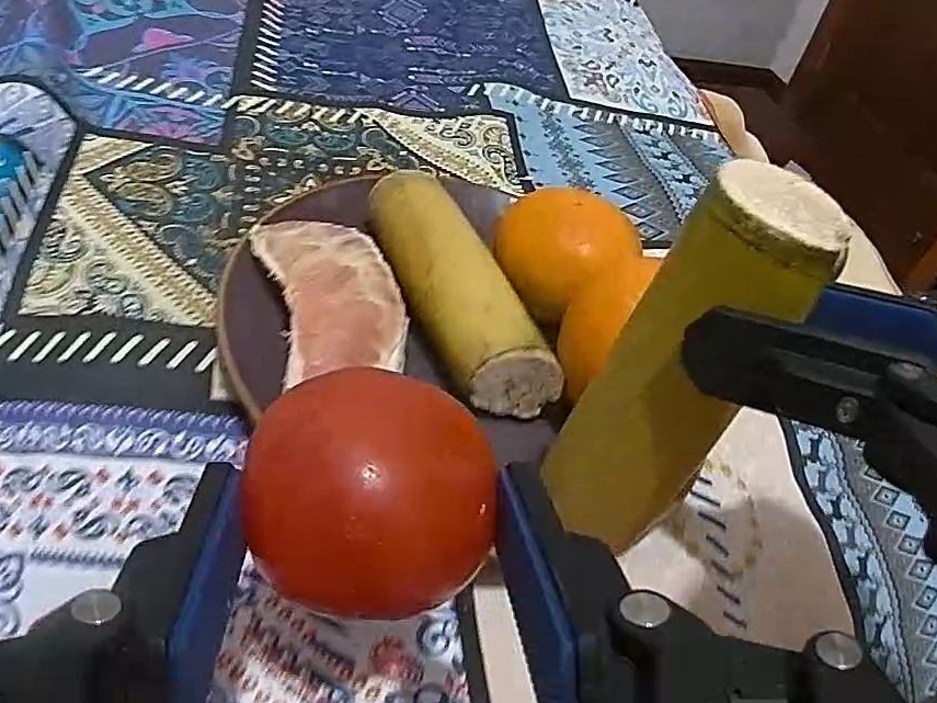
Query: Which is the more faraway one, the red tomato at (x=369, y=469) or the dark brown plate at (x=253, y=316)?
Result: The dark brown plate
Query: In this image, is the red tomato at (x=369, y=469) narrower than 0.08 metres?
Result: Yes
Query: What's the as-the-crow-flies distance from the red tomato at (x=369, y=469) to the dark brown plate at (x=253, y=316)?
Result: Approx. 5.2 inches
